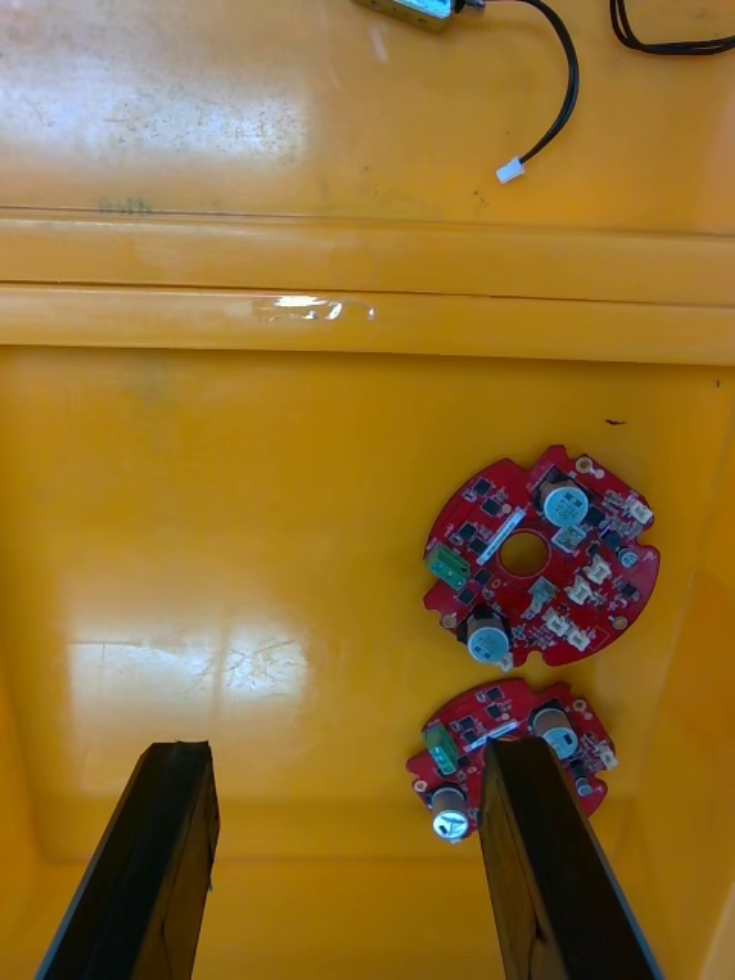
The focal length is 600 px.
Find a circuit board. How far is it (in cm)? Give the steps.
Pixel: (593, 576)
Opposite edges: (462, 640), (621, 481)
Size in pixels = √((621 - 462)² + (640 - 481)²) = 225 px
True size ≈ 8.9 cm
Distance from the camera = focal length × true size / size in pixels = 600 × 8.9 / 225 = 23.7 cm
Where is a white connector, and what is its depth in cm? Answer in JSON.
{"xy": [513, 169], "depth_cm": 19.6}
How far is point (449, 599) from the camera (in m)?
0.250
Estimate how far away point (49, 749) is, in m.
0.282
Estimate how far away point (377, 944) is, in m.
0.292
